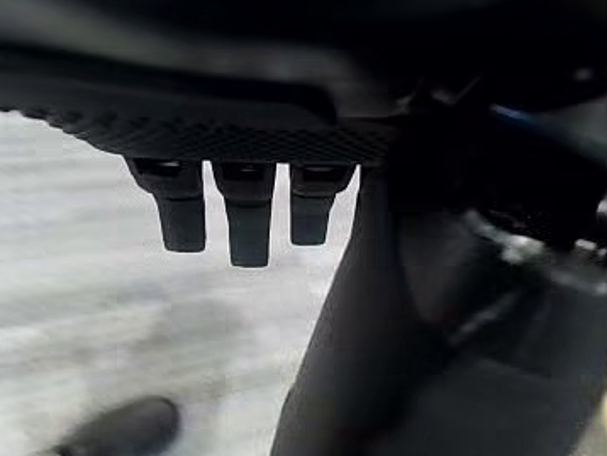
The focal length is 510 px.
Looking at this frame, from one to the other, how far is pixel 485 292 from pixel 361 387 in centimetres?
2.2

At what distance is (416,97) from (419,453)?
0.151 feet

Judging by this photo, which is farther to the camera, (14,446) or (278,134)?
(14,446)

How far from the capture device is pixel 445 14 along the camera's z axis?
0.054 metres

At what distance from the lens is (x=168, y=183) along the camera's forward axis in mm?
115

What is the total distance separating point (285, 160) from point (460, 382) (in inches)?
1.69

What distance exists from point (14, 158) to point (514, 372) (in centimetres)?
59.3

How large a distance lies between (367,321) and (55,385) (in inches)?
20.65

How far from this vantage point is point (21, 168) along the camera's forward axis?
21.48 inches

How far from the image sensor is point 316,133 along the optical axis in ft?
0.234

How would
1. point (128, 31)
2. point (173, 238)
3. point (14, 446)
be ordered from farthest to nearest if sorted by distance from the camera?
1. point (14, 446)
2. point (173, 238)
3. point (128, 31)

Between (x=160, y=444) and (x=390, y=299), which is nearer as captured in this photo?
(x=390, y=299)

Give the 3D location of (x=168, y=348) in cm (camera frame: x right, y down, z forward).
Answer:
(-14.2, 12.8, 53.8)

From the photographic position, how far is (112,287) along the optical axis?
1.769 ft

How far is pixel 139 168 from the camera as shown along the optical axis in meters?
0.106

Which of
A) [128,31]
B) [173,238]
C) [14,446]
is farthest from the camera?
[14,446]

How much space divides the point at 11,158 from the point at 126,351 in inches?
9.25

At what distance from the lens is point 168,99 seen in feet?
0.209

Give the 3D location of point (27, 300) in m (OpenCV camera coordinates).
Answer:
(-0.277, 0.074, 0.517)

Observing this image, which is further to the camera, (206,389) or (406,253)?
(206,389)

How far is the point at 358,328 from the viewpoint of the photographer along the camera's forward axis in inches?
2.73

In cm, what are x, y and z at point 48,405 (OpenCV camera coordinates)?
(-25.0, 17.5, 49.8)

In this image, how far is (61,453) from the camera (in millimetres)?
485
